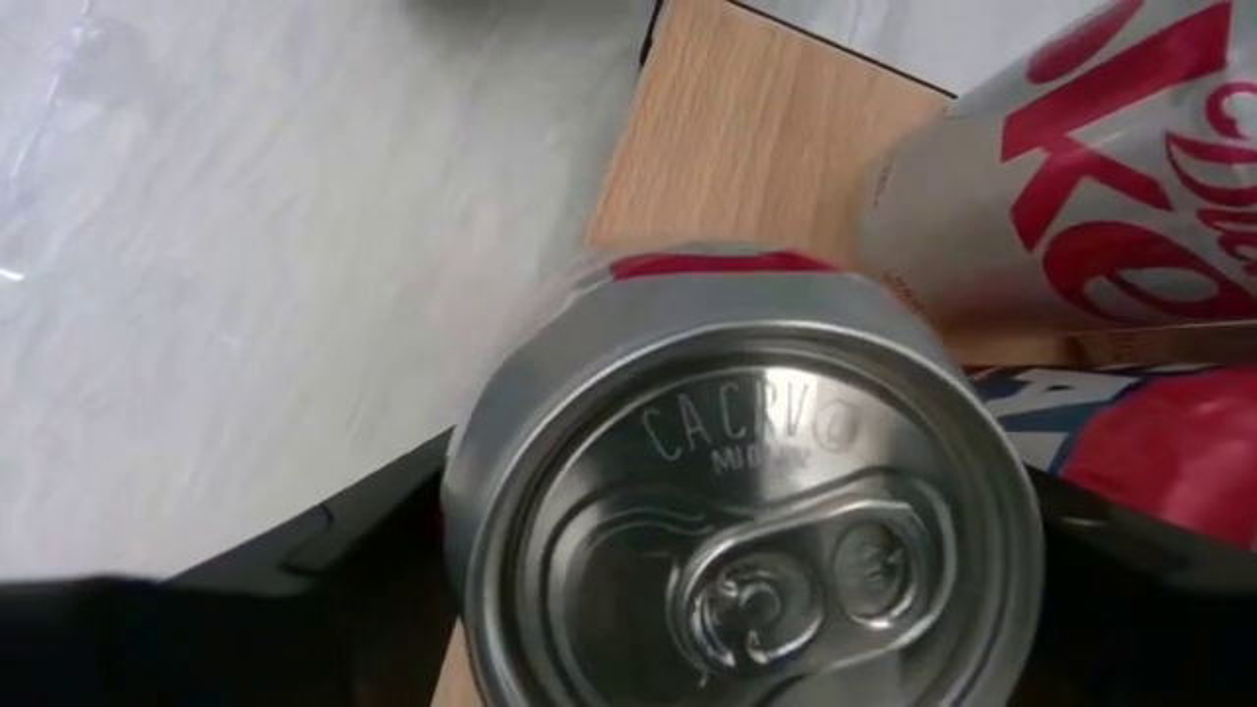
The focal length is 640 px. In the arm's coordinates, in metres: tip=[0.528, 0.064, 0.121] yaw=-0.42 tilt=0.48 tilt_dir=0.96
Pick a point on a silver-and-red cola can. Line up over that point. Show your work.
Silver-and-red cola can: pixel (743, 531)
Where the gripper would land: (684, 463)
Error right in the image: about -0.002 m
Error up in the image: about -0.004 m
Image right, in the arm's axes = (cos(yaw), sin(yaw)) = (cos(-0.42), sin(-0.42)) = (0.913, -0.408)
Image up, in the arm's axes = (-sin(yaw), cos(yaw)) = (0.408, 0.913)
Move = error right * image right + error up * image up = -0.002 * (0.913, -0.408) + (-0.004) * (0.408, 0.913) = (-0.003, -0.003) m
Goal = tip + move = (0.528, 0.064) + (-0.003, -0.003) = (0.525, 0.061) m
Length of the move = sqrt((-0.003)^2 + (-0.003)^2) = 0.004 m
Lined up before moving (within 0.02 m)? 0.004 < 0.02, so yes
